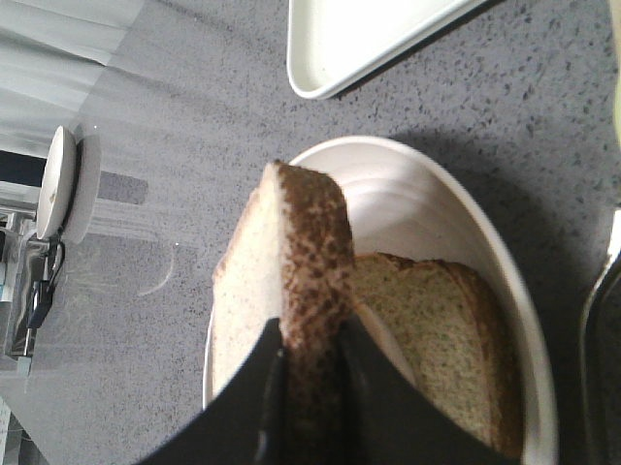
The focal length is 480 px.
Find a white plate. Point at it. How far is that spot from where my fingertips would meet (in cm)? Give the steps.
Where the fingertips would meet: at (319, 352), depth ≈ 11.7 cm
White plate: at (63, 150), depth ≈ 83.7 cm
Forward = object depth - fingertip depth = 83.7 - 11.7 = 72.0 cm
Right of the fingertips ≈ -42.7 cm
Down from the fingertips ≈ -15.5 cm
Straight-line distance = √(forward² + right² + down²) = √(72.0² + (-42.7)² + (-15.5)²) = 85.1 cm
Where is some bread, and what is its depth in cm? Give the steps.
Pixel: (441, 312)
Edge pixels: (401, 258), (521, 441)
Size in the image = √((521 - 401)² + (441 - 258)²) = 219 px
True size ≈ 6.7 cm
Distance from the camera = focal length · true size / size in the image = 480 · 6.7 / 219 = 14.7 cm
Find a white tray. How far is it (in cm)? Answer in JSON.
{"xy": [342, 39], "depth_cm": 25.8}
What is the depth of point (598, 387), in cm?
13.0
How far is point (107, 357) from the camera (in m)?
0.51
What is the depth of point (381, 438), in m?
0.07
